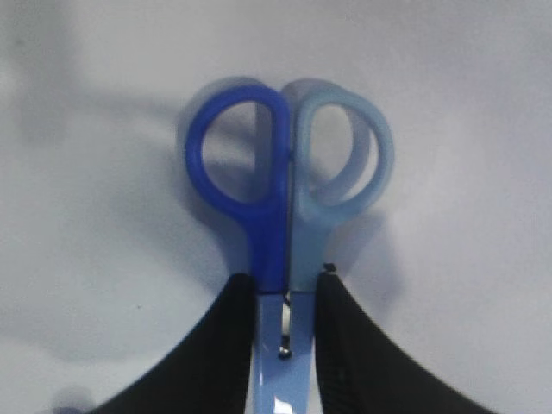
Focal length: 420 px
[INFO] point (354, 21) distance from lens: 11 cm
[INFO] point (278, 93) z distance from camera: 10 cm
[INFO] distance point (523, 59) to point (67, 377): 15 cm
[INFO] point (523, 59) observed depth: 11 cm
[INFO] point (219, 269) distance from lens: 12 cm
